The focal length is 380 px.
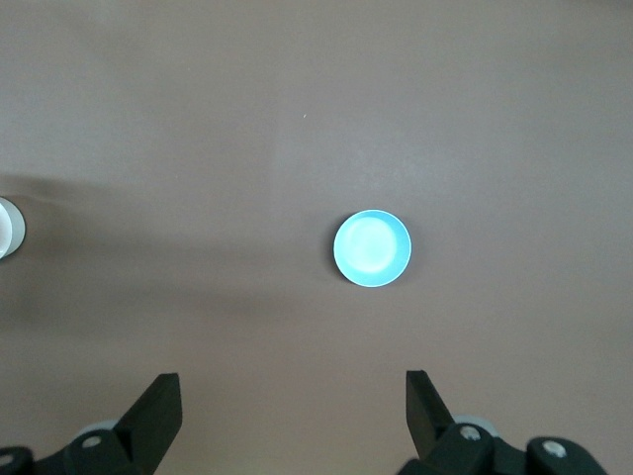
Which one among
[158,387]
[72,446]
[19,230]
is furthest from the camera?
[19,230]

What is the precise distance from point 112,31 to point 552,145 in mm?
729

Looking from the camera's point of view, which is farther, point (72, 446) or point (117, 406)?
point (117, 406)

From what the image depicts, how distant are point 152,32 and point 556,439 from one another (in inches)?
27.61

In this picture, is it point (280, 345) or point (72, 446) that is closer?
point (72, 446)

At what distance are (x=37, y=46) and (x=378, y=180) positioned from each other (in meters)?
0.58

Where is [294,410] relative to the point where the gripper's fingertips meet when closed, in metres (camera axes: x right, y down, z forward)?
(-0.032, 0.237, 0.498)

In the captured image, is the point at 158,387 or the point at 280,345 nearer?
the point at 158,387

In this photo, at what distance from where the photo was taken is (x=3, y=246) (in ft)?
1.91

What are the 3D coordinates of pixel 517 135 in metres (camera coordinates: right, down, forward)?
(0.325, -0.170, 0.621)

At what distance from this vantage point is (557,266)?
2.113 feet

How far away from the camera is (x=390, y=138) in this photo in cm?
61.8

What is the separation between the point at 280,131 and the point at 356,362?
1.337 ft

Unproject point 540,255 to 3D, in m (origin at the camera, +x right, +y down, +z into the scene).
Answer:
(0.374, 0.028, 0.642)

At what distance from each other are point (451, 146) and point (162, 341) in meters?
0.58

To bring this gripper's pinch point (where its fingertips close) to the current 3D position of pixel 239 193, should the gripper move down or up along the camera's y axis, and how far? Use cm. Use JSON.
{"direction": "up", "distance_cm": 13.4}

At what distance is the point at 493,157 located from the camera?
0.62m

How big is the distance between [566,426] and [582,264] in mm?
290

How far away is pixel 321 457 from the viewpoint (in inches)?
26.43

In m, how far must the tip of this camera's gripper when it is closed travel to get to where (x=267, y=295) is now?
0.48

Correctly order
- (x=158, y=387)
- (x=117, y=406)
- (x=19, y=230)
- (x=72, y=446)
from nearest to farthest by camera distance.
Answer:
1. (x=72, y=446)
2. (x=158, y=387)
3. (x=19, y=230)
4. (x=117, y=406)

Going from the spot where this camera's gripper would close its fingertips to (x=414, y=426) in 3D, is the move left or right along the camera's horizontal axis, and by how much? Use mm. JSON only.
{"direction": "right", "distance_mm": 45}

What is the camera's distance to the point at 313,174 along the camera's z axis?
622mm

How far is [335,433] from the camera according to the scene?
26.28 inches

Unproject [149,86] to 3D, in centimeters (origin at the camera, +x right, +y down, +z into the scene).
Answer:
(-26.9, -24.2, 60.4)

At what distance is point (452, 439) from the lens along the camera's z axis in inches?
4.03

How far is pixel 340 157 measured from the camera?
620mm
